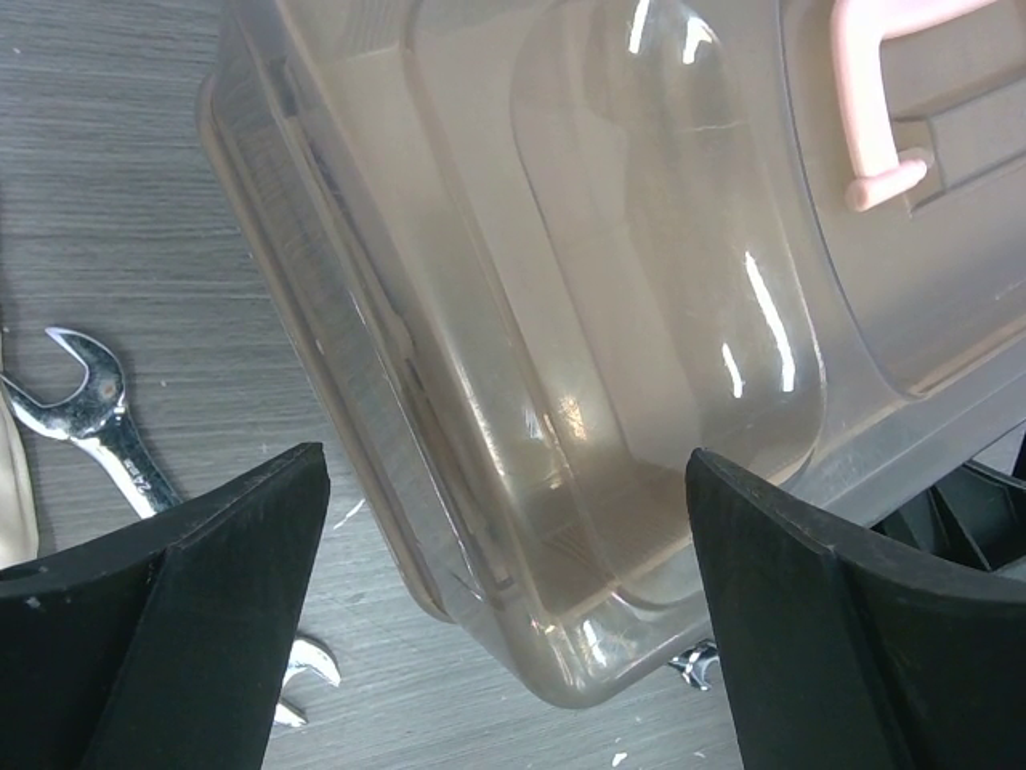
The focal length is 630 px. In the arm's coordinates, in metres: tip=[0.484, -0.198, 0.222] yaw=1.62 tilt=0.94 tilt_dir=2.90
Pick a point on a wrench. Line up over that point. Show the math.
Wrench: pixel (90, 417)
Going straight down, the gripper lands at: (368, 419)
Offset right in the picture ≈ -0.126 m
Offset up in the picture ≈ 0.001 m
Picture right, in the arm's axes = (cos(yaw), sin(yaw)) = (cos(1.62), sin(1.62)) = (-0.049, 0.999)
Picture up, in the arm's axes = (-sin(yaw), cos(yaw)) = (-0.999, -0.049)
Move = offset right · picture right + offset up · picture up = -0.126 · (-0.049, 0.999) + 0.001 · (-0.999, -0.049) = (0.005, -0.126) m
New position = tip + move = (0.484, -0.198) + (0.005, -0.126) = (0.489, -0.324) m
Distance to move = √(0.005² + (-0.126)²) = 0.126 m
Lined up already (within 0.02 m)? 0.126 ≥ 0.02, so no
